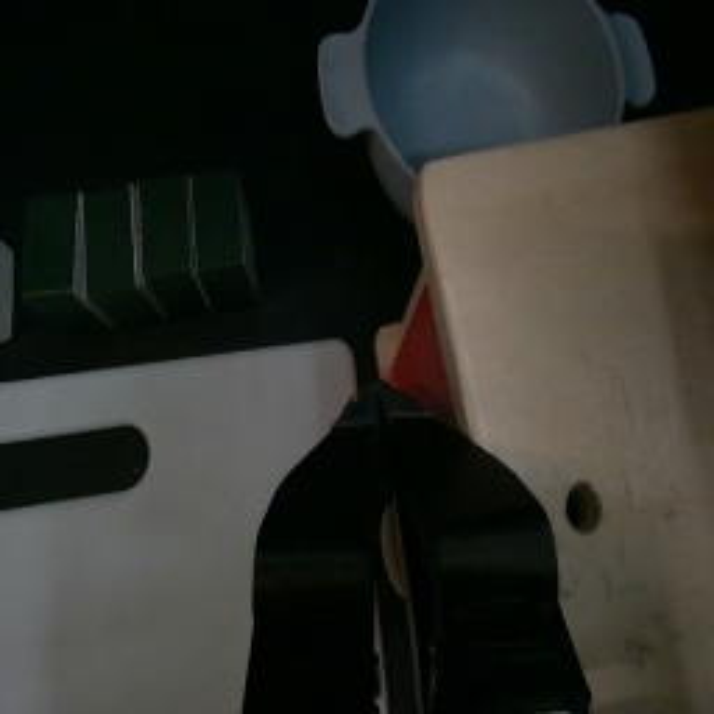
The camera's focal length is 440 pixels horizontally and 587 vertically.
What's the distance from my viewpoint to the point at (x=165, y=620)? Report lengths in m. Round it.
0.19 meters.
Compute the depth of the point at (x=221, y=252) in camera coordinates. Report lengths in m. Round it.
0.20 meters.
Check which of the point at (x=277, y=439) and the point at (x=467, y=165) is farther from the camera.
The point at (x=277, y=439).
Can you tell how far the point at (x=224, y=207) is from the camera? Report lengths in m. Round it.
0.20 meters.
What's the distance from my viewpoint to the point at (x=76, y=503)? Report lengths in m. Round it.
0.20 meters.
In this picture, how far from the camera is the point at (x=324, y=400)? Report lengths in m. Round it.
0.22 meters.
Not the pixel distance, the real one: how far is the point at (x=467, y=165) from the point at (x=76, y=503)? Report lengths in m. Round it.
0.20 meters.
